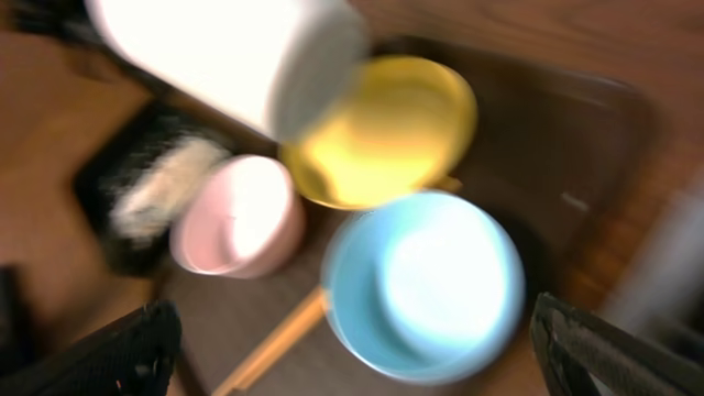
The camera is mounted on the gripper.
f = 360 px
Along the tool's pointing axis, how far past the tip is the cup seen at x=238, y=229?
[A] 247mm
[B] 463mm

A

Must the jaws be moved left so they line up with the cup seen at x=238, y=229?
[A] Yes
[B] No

A

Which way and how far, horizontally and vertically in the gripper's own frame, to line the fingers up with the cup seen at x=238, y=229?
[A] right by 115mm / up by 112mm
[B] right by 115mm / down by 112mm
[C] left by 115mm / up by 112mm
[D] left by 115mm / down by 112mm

D

